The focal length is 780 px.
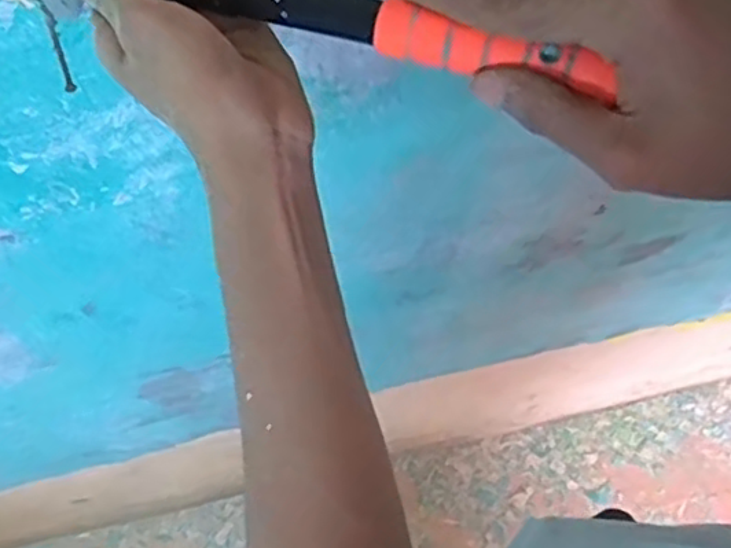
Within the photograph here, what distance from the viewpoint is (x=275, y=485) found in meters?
0.330

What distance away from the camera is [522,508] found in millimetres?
2037

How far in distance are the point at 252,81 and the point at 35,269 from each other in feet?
1.465

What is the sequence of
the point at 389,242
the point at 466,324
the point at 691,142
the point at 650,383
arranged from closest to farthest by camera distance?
the point at 691,142, the point at 389,242, the point at 466,324, the point at 650,383

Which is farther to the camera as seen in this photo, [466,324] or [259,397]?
[466,324]

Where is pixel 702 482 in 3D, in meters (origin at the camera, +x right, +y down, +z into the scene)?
(0.895, 0.562, 2.133)

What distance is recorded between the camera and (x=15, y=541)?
6.030ft

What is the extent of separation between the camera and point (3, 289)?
0.704 meters

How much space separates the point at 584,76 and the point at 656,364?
69.44 inches

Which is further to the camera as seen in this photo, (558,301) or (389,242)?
(558,301)

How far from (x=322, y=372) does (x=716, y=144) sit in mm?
176

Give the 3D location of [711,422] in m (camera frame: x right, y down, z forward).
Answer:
(0.940, 0.412, 2.201)

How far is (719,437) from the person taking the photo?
218.8cm

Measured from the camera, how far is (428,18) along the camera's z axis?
1.068 feet

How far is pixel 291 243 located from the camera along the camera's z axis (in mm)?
340

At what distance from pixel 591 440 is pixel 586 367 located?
449 millimetres

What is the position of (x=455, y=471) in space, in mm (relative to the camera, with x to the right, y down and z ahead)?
(238, 533, 2080)

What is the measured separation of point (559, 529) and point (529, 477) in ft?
5.399

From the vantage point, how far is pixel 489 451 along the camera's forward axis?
6.906ft

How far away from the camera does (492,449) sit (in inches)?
83.02

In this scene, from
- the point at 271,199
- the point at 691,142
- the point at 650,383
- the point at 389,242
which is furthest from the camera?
the point at 650,383

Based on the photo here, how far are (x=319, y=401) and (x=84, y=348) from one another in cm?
60.6

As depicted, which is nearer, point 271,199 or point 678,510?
point 271,199
